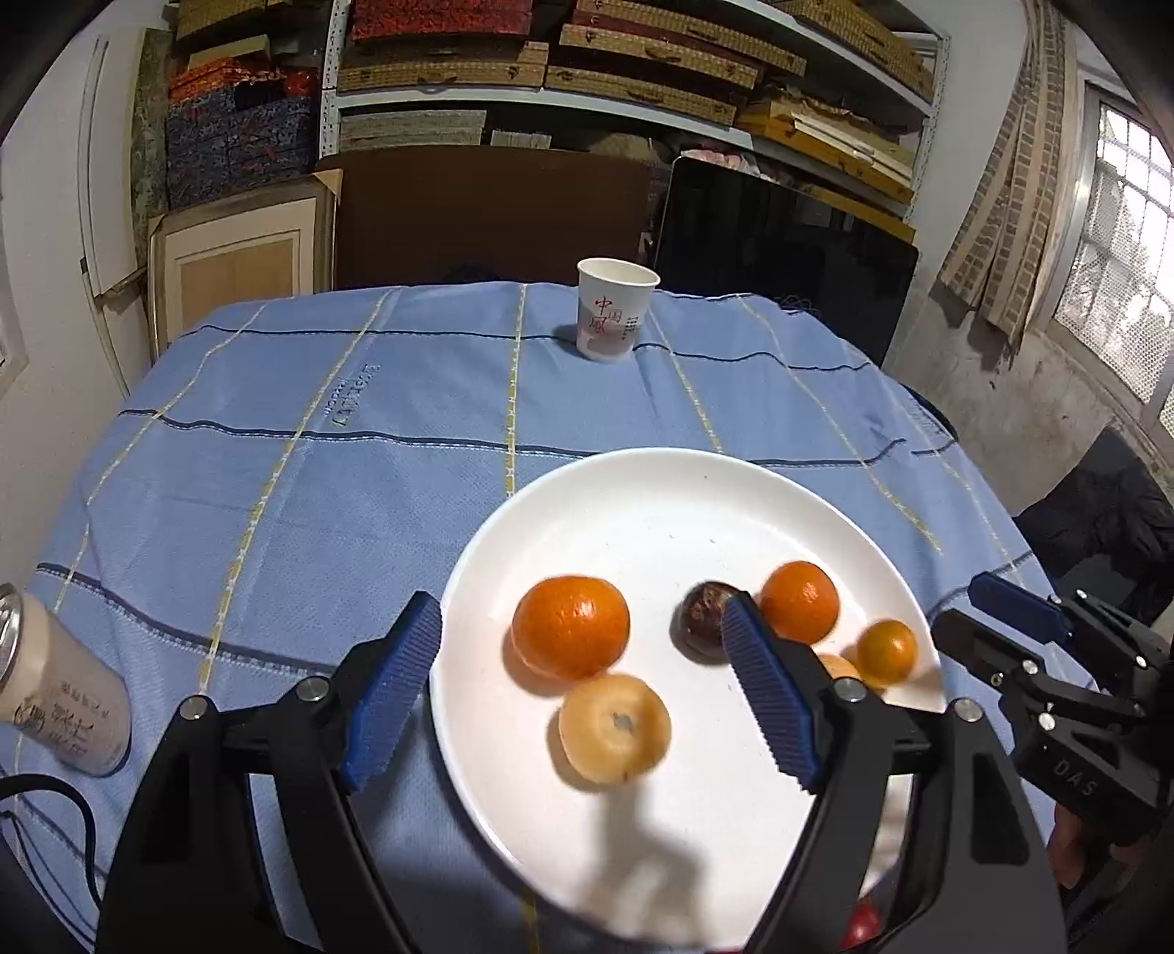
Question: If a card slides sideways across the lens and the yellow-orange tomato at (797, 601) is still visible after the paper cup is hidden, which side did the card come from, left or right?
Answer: left

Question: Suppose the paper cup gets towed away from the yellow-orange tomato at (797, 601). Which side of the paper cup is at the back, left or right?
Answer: right

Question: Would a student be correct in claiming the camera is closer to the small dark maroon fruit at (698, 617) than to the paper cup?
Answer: yes

